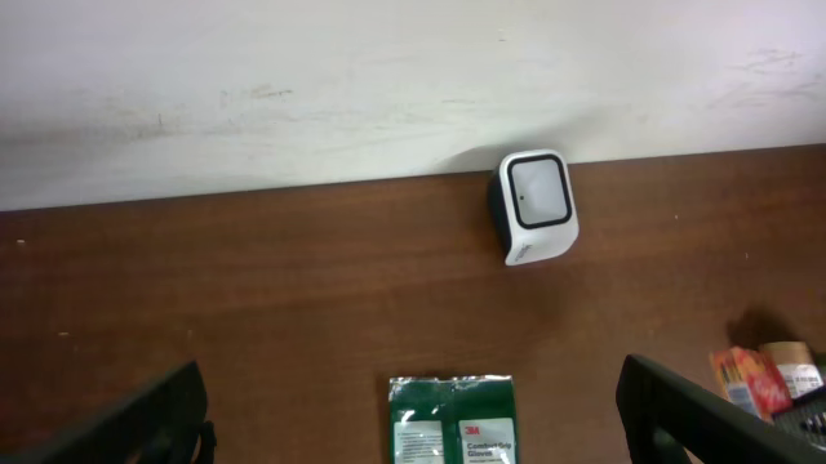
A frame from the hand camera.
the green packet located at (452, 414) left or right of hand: Right
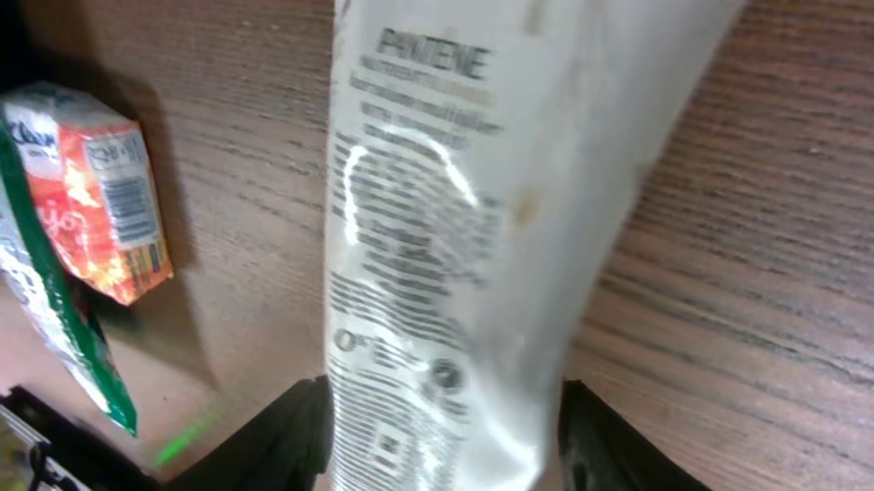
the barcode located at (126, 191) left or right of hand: Left
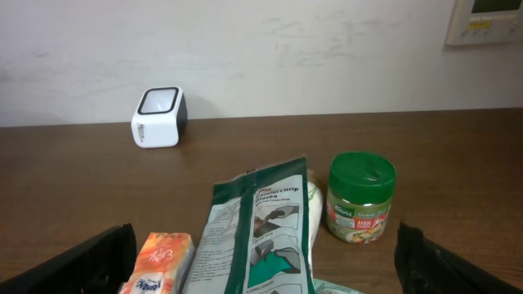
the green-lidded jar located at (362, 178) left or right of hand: Right
